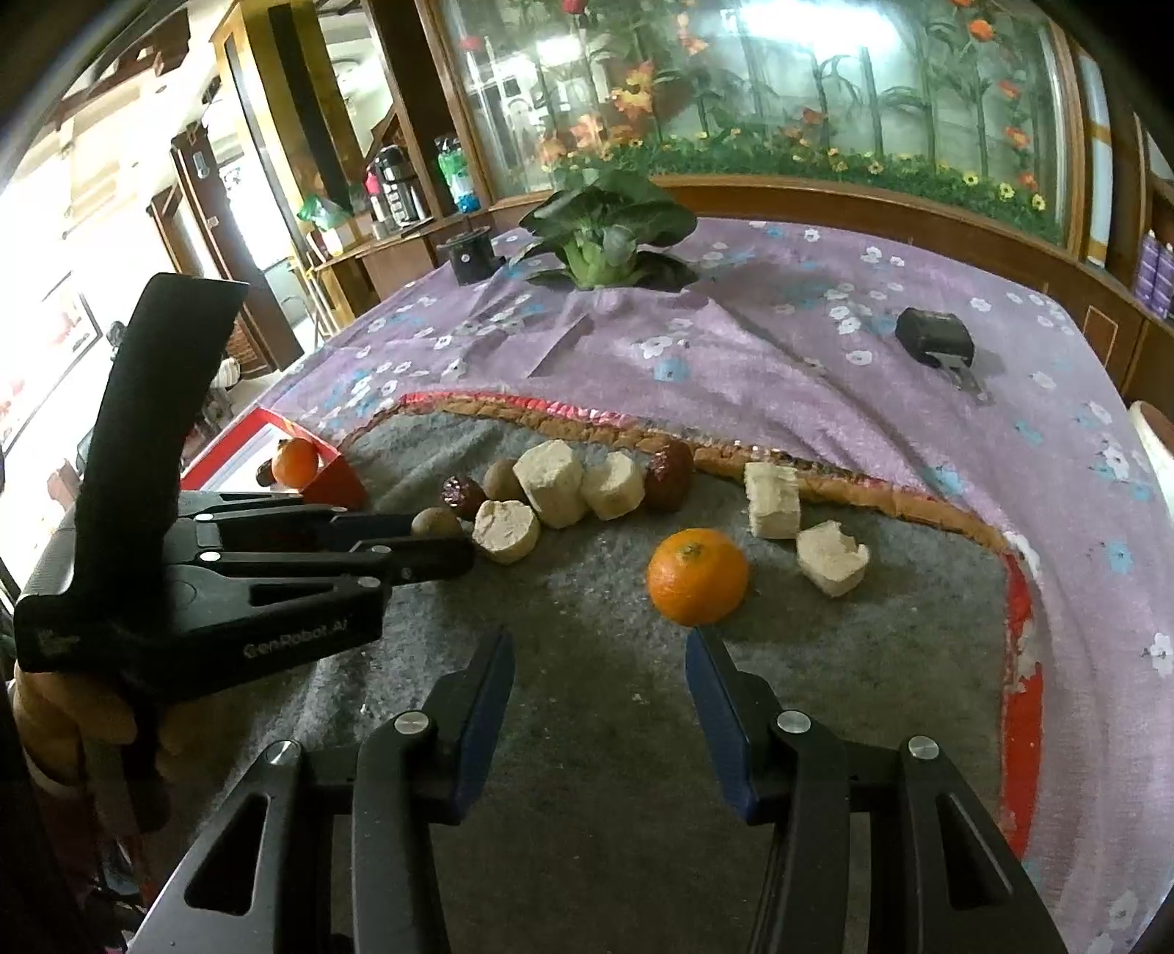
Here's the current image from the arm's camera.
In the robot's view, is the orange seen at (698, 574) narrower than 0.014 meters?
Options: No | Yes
No

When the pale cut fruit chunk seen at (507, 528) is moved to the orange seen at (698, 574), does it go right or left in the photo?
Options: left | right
right

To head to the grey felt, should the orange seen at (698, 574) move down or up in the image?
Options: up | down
down

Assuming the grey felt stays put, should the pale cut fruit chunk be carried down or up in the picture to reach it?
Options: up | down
down

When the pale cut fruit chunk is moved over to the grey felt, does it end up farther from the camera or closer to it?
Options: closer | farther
closer

